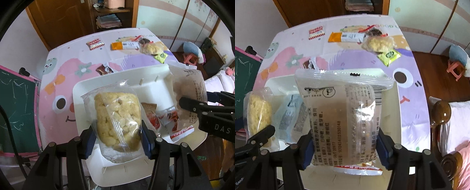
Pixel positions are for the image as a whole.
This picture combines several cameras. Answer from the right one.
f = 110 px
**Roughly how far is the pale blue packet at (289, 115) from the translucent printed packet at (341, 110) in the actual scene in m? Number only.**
0.193

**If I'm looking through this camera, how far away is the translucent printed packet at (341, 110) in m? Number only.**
0.090

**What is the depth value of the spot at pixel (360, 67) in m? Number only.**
0.309

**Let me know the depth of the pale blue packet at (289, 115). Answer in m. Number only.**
0.218

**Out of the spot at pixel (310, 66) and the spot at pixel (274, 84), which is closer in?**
spot at pixel (274, 84)

